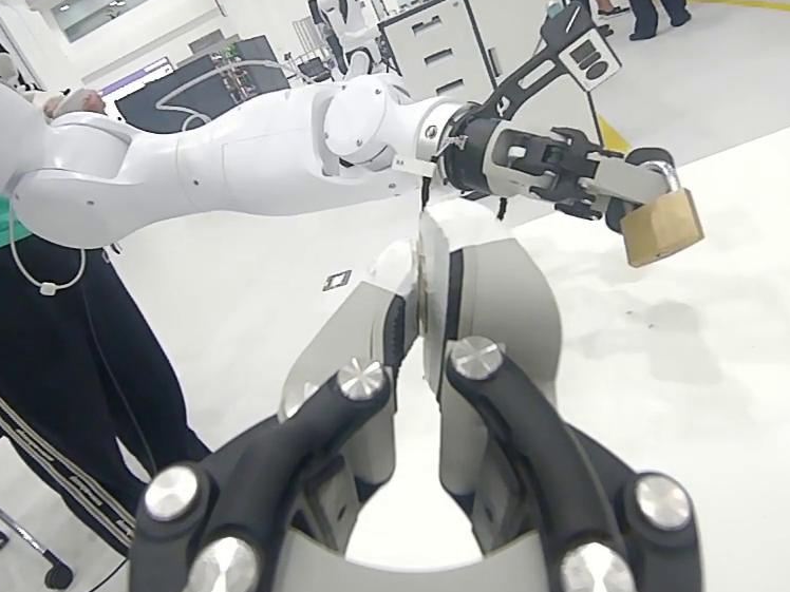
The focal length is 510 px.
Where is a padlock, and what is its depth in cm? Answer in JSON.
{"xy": [658, 228], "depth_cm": 31.2}
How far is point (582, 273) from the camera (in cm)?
45.3
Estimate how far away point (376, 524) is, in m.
0.32
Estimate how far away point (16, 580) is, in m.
1.50
